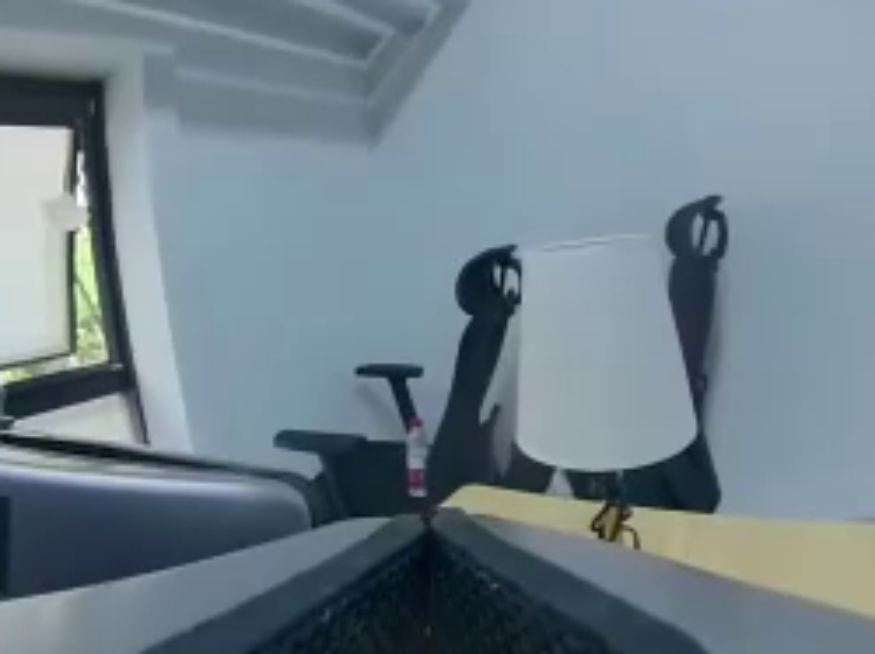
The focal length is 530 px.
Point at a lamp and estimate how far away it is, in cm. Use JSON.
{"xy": [607, 403], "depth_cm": 37.9}
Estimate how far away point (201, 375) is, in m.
1.338
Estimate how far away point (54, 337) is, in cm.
146.2
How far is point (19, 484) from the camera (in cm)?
8.1
